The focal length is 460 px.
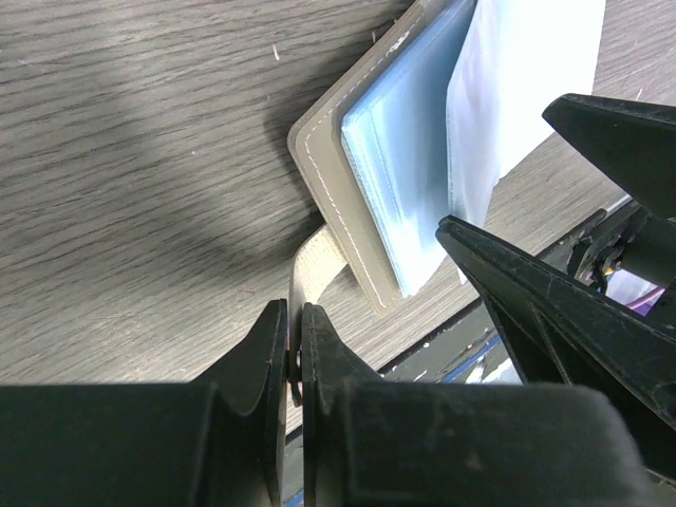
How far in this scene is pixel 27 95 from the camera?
0.083 metres

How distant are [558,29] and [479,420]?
0.658ft

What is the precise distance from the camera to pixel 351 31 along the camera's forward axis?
128mm

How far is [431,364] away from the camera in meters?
0.303

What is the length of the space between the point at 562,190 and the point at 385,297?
0.571 ft

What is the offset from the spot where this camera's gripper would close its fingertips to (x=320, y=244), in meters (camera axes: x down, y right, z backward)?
(-0.022, 0.010, -0.006)

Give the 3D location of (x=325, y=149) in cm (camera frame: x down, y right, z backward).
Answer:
(-3.0, -0.4, -13.0)

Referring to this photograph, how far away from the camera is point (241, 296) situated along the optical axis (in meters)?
0.150

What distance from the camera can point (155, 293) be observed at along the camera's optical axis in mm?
126

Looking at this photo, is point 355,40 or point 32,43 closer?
point 32,43

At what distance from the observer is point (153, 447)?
31 millimetres

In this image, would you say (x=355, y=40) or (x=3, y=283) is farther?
(x=355, y=40)

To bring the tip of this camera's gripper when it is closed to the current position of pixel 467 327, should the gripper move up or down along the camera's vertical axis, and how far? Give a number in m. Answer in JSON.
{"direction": "down", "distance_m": 0.031}

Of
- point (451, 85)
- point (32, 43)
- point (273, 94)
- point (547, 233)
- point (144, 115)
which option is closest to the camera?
point (32, 43)

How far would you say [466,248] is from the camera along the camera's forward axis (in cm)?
15.0

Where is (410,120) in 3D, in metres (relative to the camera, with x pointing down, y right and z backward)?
(-0.041, 0.022, -0.145)

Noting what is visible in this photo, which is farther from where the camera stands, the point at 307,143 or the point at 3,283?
the point at 307,143

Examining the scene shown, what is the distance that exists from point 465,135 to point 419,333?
0.428 ft

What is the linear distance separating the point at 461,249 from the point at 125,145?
10.5 cm

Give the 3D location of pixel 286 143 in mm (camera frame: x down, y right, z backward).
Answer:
(-32, -15, -131)

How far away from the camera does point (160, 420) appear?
3.2 cm

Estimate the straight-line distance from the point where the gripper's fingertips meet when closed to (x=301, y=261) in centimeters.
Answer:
1.7

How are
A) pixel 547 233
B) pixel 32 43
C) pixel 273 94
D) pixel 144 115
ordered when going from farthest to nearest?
pixel 547 233
pixel 273 94
pixel 144 115
pixel 32 43

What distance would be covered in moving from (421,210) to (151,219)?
9.9cm

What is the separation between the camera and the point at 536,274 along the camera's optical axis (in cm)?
13.7

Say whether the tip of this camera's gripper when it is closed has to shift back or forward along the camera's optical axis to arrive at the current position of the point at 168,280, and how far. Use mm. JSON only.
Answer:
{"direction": "back", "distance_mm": 21}

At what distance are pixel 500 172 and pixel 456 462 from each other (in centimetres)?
19.7
